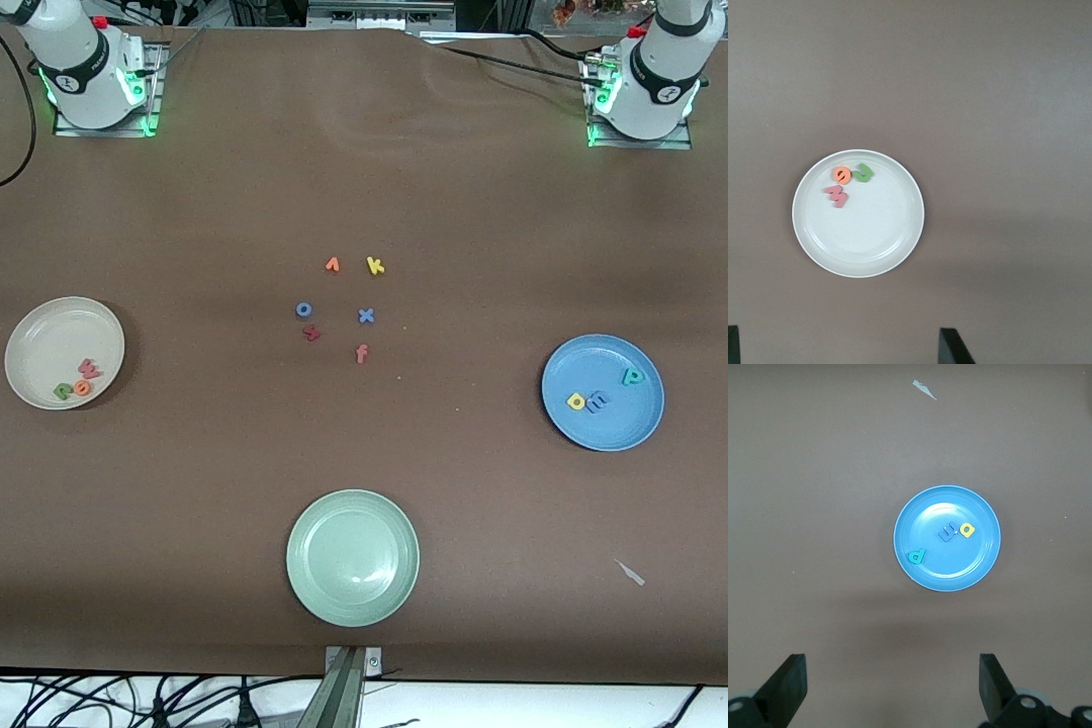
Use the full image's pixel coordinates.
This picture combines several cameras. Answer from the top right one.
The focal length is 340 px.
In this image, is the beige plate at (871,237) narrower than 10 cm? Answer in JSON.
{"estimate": false}
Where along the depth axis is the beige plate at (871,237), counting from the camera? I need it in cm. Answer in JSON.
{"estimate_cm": 54.1}
